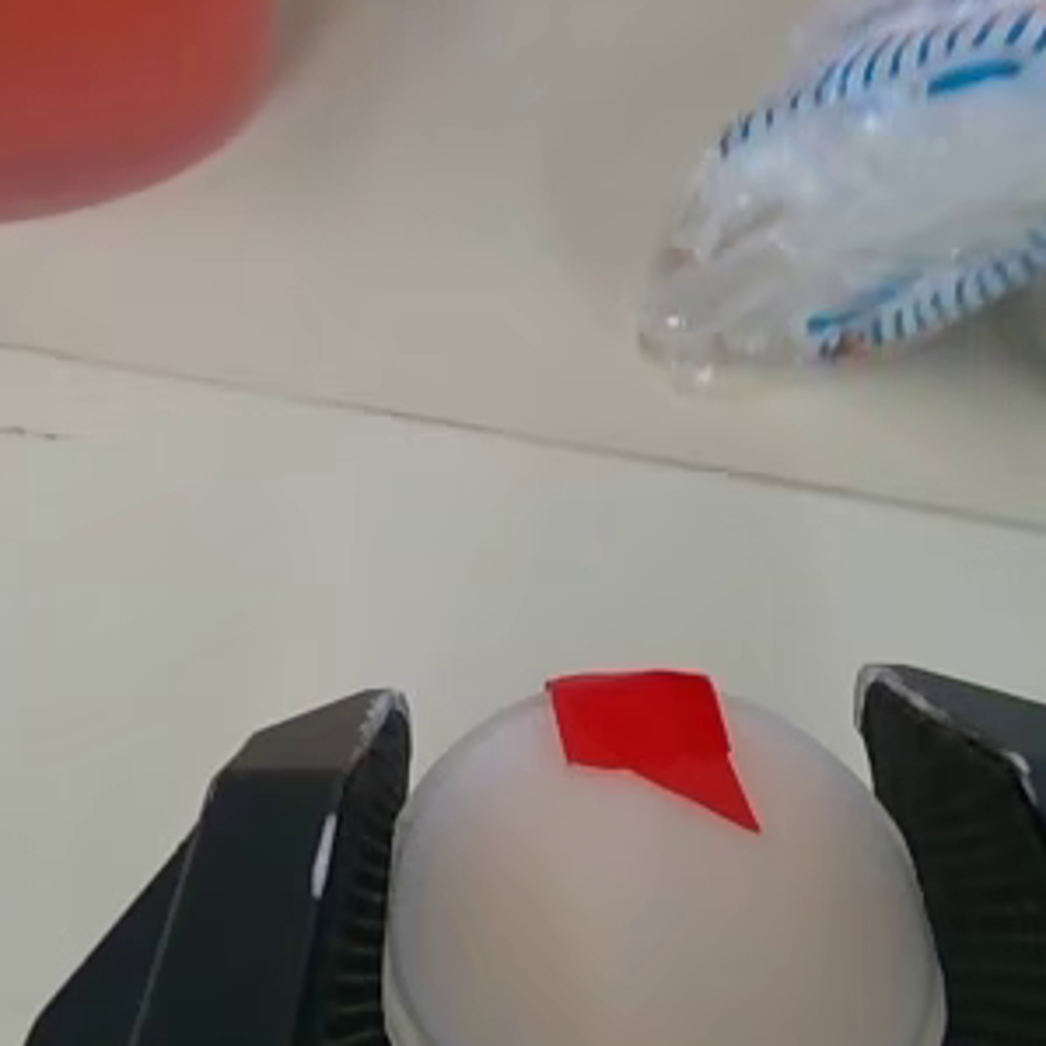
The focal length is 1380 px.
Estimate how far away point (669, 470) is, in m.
0.272
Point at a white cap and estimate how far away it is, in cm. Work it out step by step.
Position in the image: (662, 1016)
Opposite edges: (390, 1009), (942, 1009)
Span in pixels = 942 - 390 = 552 px
Real span ~ 3.2 cm
Depth = focal length * real span / span in pixels = 1380 * 3.2 / 552 = 8.0 cm
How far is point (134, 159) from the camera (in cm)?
29.6
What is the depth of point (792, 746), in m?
0.089
